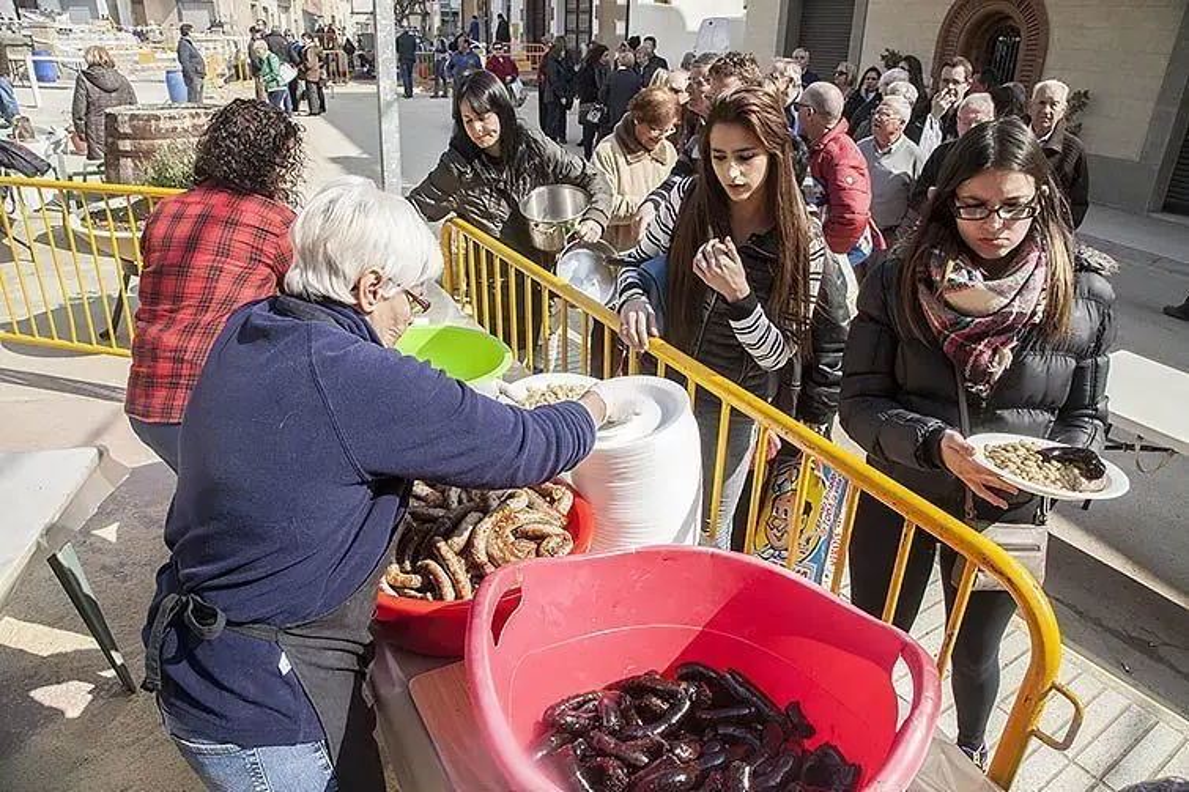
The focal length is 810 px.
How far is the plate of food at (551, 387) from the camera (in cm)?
256.8
